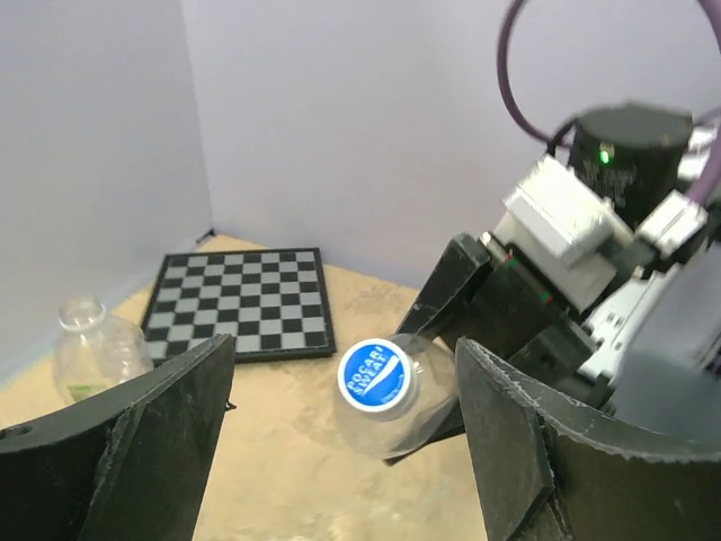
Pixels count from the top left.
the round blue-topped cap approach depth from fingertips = 0.5 centimetres
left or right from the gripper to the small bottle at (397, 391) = right
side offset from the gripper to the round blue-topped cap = 1.1 centimetres right
